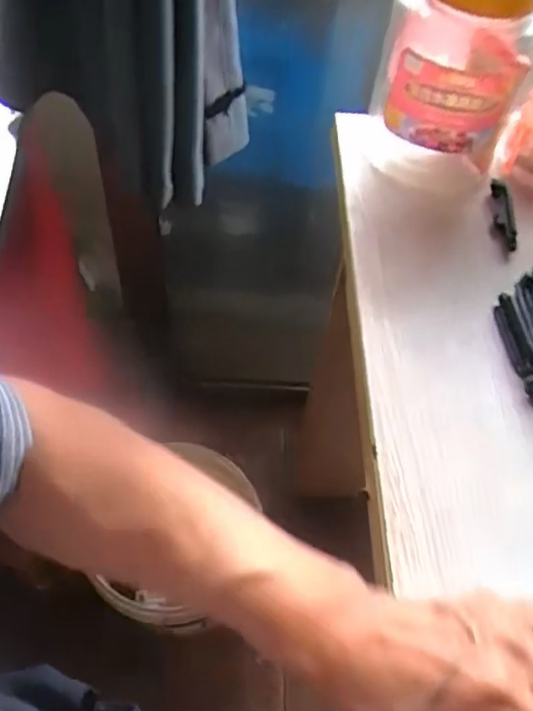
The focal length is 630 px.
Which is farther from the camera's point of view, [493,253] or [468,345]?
[493,253]

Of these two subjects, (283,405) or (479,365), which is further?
(283,405)

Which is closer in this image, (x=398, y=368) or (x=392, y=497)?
(x=392, y=497)

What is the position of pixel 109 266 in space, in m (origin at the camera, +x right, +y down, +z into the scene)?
(-0.324, -0.179, 1.328)

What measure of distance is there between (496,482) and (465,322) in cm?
12.8

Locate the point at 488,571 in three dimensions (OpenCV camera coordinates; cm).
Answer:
(13.4, 13.0, 36.6)

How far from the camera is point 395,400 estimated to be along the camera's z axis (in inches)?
16.61

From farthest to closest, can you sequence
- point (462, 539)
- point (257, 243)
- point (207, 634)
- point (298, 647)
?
point (257, 243) → point (207, 634) → point (462, 539) → point (298, 647)

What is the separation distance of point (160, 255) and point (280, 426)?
1.676 feet

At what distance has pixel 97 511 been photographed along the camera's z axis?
0.314 metres

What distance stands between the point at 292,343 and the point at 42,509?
3.596ft

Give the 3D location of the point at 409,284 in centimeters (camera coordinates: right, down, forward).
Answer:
(11.1, -5.4, 49.1)

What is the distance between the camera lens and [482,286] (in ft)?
1.620

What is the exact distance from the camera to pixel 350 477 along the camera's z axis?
1223mm

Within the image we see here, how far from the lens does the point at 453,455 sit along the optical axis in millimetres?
407

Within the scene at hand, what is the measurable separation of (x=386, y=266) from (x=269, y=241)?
873 mm

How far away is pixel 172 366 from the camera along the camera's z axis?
56.29 inches

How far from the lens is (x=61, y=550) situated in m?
0.347

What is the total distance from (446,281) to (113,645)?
817 mm

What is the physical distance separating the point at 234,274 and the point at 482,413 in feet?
3.517

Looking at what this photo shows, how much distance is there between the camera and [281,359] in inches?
55.61

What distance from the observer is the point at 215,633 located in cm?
97.7

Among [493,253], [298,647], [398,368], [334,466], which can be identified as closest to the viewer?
[298,647]
